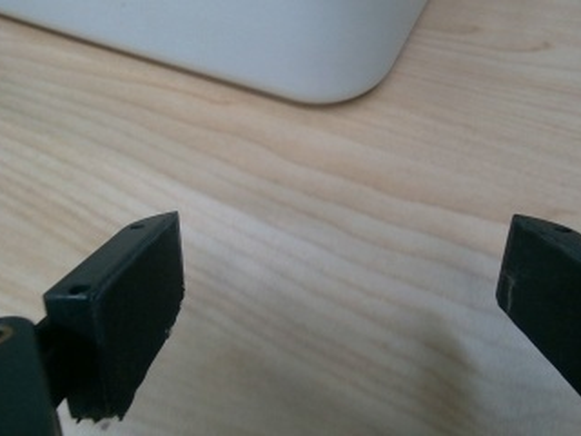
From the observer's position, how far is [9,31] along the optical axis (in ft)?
0.690

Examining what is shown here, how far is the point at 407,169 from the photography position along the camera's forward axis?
0.483 feet

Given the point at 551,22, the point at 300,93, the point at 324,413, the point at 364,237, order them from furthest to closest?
the point at 551,22 > the point at 300,93 > the point at 364,237 > the point at 324,413

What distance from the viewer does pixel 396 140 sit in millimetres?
155

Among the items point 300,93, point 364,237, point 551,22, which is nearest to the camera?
point 364,237

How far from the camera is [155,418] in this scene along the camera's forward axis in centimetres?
10.9

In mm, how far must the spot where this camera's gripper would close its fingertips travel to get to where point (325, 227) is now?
24

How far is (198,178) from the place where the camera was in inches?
5.93

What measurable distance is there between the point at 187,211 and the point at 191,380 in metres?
0.058

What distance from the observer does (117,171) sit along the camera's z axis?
15.5 centimetres

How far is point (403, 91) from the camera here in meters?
0.170

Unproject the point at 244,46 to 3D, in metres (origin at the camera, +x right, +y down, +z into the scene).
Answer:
(-0.018, -0.067, 0.153)

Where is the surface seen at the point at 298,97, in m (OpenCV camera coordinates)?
(0.004, -0.050, 0.163)

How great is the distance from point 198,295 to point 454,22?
0.590 feet

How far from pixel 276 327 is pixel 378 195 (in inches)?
2.33

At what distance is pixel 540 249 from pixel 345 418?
65 mm

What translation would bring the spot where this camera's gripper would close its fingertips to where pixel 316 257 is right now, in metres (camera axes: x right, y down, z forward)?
(-0.003, 0.006, 0.018)

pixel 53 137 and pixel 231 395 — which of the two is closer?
pixel 231 395

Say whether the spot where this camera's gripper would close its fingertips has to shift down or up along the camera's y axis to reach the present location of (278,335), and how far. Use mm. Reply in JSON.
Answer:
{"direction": "down", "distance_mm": 29}

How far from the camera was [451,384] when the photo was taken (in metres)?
0.108

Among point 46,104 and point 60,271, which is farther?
point 46,104

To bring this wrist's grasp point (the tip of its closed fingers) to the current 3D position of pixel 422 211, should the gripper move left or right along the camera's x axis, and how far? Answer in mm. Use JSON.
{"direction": "right", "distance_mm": 34}

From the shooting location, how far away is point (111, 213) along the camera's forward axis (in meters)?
0.145

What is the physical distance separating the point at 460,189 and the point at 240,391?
0.100 m

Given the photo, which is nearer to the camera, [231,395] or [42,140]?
[231,395]

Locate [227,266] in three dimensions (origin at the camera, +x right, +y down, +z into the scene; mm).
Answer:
(-21, 16, 131)

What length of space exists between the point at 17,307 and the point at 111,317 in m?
0.087
